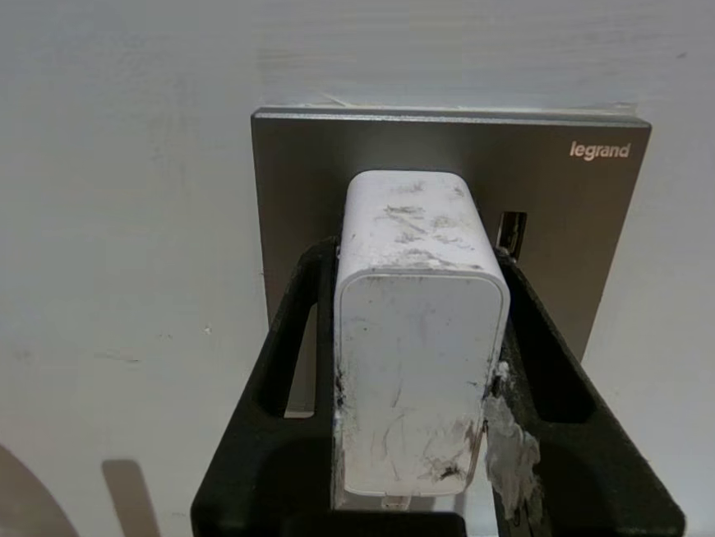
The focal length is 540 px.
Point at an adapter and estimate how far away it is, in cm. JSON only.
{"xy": [418, 333], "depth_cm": 9.6}
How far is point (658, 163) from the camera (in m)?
0.13
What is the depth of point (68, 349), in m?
0.16
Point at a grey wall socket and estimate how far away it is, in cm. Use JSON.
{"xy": [570, 201], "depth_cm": 12.9}
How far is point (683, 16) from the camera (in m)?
0.12
